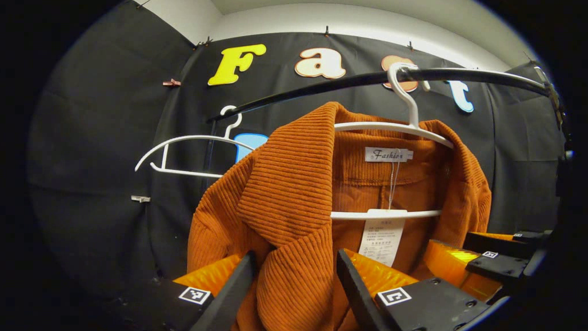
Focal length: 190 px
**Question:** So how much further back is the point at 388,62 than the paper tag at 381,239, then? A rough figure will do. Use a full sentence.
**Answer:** The additional distance from the camera to the point at 388,62, beyond the paper tag at 381,239, is 52 cm.

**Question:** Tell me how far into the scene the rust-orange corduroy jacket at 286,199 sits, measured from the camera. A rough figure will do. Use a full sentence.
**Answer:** The rust-orange corduroy jacket at 286,199 sits 11 cm from the camera.

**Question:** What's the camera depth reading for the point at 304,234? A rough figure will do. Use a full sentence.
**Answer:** The range from the camera to the point at 304,234 is 10 cm.

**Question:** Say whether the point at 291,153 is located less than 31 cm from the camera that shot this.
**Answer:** yes

